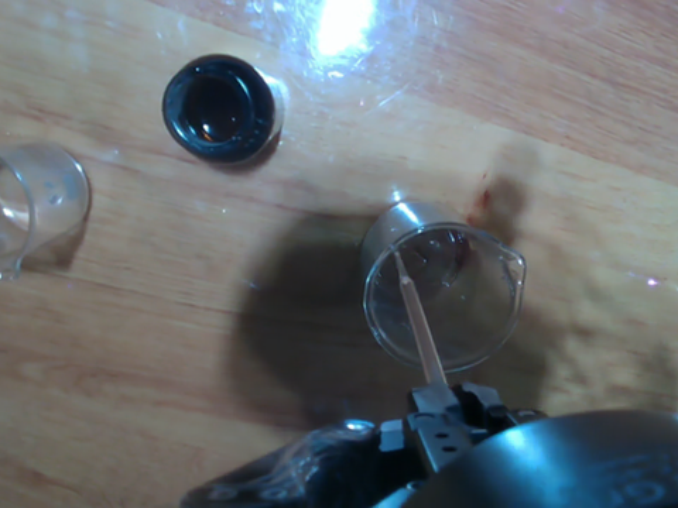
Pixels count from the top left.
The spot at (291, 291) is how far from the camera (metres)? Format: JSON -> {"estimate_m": 0.427}
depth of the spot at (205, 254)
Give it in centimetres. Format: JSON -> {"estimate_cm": 42.0}
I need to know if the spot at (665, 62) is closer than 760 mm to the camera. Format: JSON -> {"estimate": true}
